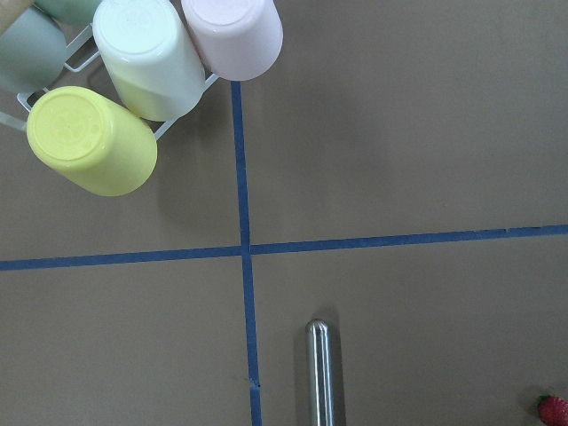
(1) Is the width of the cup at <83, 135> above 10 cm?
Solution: No
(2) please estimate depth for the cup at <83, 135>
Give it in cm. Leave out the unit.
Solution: 26.7
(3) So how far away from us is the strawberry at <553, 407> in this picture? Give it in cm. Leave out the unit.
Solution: 39.4
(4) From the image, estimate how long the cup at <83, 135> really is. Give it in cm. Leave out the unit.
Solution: 9.7
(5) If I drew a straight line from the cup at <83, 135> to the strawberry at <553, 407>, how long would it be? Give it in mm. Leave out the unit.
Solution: 472
